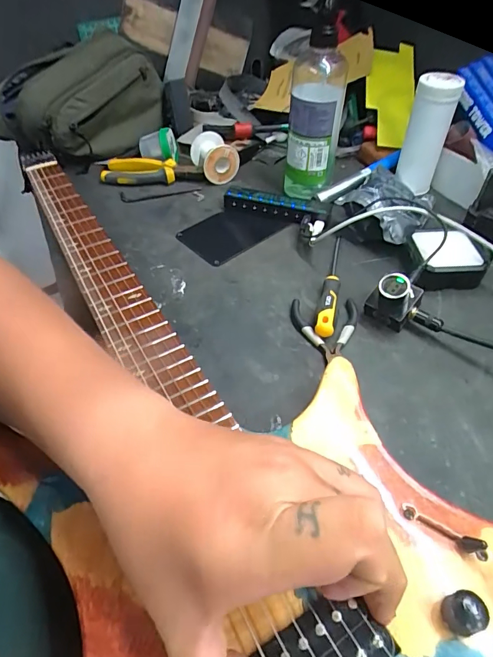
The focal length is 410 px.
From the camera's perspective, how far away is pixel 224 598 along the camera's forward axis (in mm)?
159

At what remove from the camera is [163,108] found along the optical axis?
2.174 ft

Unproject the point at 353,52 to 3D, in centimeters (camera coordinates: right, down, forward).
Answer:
(15.2, -39.1, 57.9)

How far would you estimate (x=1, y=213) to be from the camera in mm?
756

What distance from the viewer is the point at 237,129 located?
0.643 metres

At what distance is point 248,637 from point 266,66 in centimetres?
85.3

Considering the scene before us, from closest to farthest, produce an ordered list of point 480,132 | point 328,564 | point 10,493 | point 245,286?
point 328,564, point 10,493, point 245,286, point 480,132

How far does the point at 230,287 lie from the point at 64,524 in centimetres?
27.7

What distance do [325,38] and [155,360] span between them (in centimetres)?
38.1

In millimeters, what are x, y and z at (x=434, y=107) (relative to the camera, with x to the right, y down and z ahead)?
(216, -255, 470)

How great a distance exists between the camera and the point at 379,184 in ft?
1.666

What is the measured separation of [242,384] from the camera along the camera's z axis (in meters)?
0.367

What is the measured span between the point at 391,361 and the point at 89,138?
1.660 ft

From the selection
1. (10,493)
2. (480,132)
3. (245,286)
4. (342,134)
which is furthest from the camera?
(342,134)

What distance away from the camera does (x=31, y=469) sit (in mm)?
268

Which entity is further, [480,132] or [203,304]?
[480,132]

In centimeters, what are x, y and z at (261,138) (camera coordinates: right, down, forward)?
(2.4, -30.3, 65.2)

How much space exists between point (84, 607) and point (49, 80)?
64.2 cm

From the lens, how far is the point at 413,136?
0.514 meters

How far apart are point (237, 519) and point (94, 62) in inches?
27.18

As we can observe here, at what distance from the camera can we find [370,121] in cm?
61.2

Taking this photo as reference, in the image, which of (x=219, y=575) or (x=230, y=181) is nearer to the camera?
(x=219, y=575)

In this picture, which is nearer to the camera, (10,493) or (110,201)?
(10,493)
